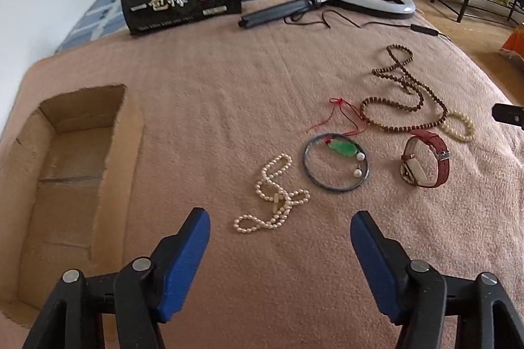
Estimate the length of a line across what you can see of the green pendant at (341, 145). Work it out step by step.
Physical size ≈ 3.1 cm
Edges: (331, 139), (356, 154)
Apparent size = √((356 - 331)² + (154 - 139)²) = 29 px
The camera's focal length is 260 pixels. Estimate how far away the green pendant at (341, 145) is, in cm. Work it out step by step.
Distance = focal length × physical size / apparent size = 260 × 3.1 / 29 = 27.8 cm
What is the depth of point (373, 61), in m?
0.38
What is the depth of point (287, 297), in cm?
18.5
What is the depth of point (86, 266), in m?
0.18
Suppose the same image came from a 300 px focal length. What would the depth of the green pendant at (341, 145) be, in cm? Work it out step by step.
Distance = focal length × physical size / apparent size = 300 × 3.1 / 29 = 32.1 cm
